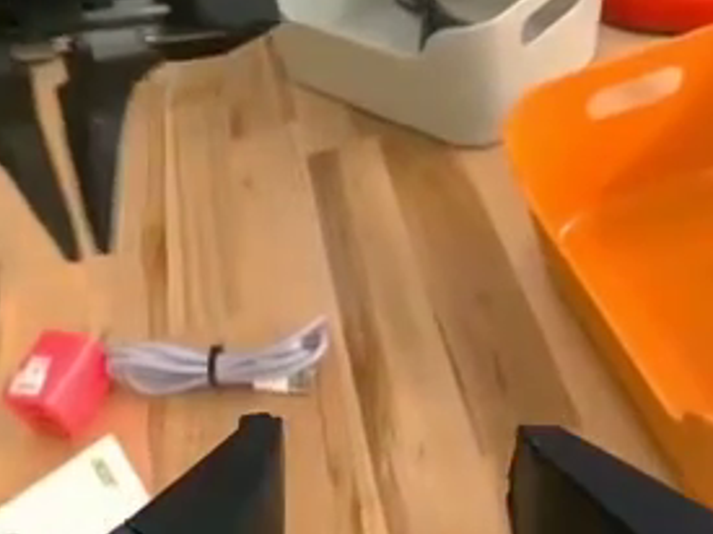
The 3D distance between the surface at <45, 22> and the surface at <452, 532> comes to 0.233 m.
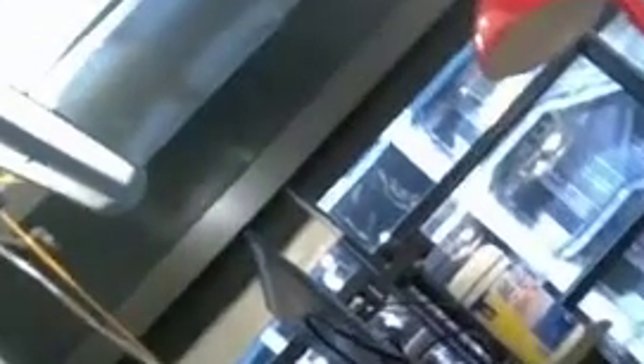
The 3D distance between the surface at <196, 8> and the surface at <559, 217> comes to 1.981 m.
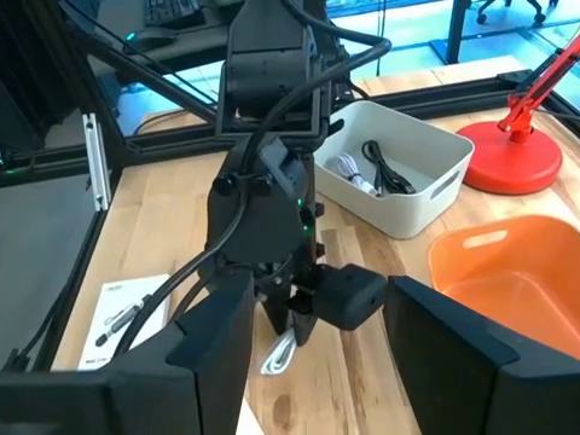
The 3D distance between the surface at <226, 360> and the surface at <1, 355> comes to 1.759 m.
